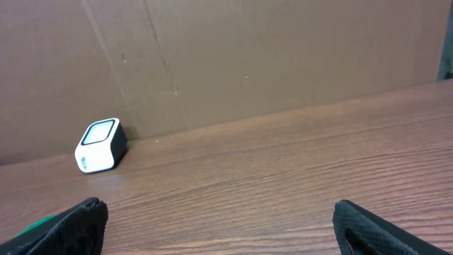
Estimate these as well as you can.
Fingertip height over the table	0.188 m
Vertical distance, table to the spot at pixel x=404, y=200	0.000 m
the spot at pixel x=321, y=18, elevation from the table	0.212 m
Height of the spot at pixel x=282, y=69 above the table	0.112 m
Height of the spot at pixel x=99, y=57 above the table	0.244 m
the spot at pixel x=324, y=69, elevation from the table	0.090 m
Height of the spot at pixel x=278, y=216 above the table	0.000 m
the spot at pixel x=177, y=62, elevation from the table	0.187 m
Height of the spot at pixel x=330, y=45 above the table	0.148 m
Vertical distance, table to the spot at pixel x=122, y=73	0.193 m
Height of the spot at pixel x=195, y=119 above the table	0.026 m
